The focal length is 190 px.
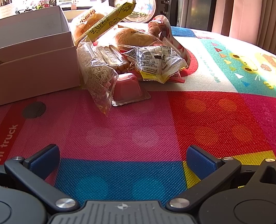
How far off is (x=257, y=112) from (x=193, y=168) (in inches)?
5.57

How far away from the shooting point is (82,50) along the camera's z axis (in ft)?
0.738

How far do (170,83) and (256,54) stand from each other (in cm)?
25.4

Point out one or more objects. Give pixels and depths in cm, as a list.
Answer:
- crinkled printed wrapper [156,63]: 20.6 cm
- long yellow packet [112,21]: 27.3 cm
- pink jelly cup [127,87]: 20.0 cm

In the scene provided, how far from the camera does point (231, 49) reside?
35.0 cm

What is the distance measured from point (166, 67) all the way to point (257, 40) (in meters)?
0.492

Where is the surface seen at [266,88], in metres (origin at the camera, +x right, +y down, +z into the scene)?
(0.200, -0.032, 0.249)

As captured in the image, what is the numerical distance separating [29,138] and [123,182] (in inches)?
3.82

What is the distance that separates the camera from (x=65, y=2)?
2.062 metres

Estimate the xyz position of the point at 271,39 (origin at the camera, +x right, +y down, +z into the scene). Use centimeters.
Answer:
(45.0, -23.0, 49.7)

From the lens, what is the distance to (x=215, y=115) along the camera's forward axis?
0.198 meters

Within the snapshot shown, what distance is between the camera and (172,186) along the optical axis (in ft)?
0.447

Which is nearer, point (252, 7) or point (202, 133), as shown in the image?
point (202, 133)

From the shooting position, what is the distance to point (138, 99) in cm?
20.9

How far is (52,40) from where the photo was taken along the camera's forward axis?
17.4 cm

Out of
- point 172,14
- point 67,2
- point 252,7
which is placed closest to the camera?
point 252,7

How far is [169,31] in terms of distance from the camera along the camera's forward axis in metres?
0.278

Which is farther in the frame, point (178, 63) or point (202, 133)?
point (178, 63)
